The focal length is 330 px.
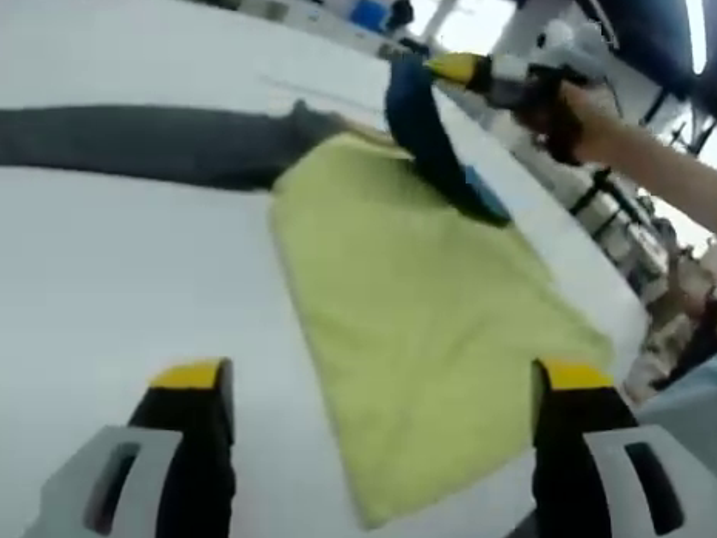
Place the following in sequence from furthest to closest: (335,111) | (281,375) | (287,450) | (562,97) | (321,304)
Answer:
1. (335,111)
2. (562,97)
3. (321,304)
4. (281,375)
5. (287,450)

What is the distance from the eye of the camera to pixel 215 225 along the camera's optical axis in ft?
0.68

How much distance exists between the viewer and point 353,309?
21.3cm

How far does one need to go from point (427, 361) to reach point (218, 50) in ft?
1.85

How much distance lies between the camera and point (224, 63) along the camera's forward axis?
0.40 meters

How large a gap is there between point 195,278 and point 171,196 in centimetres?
7.3

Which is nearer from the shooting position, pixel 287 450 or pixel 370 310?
pixel 287 450

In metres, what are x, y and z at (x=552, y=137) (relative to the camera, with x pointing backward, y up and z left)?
(-0.275, 0.130, -0.200)

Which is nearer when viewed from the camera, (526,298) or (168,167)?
(168,167)

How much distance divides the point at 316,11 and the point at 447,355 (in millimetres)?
2455

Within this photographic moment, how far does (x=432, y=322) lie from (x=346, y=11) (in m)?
2.98

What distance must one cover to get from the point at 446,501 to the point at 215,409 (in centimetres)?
13.8

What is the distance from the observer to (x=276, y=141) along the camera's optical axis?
0.31m

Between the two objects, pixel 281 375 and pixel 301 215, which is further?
pixel 301 215

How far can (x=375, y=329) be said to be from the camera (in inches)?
8.25

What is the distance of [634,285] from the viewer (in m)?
1.64

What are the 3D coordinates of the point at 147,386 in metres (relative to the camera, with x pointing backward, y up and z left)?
(-0.123, -0.058, 0.098)

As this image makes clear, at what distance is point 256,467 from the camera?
0.407 feet

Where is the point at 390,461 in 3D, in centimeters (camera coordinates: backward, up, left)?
(-15.3, -10.4, -1.5)

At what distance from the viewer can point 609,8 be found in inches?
83.35

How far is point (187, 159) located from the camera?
231 mm

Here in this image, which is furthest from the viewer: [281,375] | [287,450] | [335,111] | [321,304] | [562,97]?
[335,111]

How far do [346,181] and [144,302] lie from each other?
22.2cm
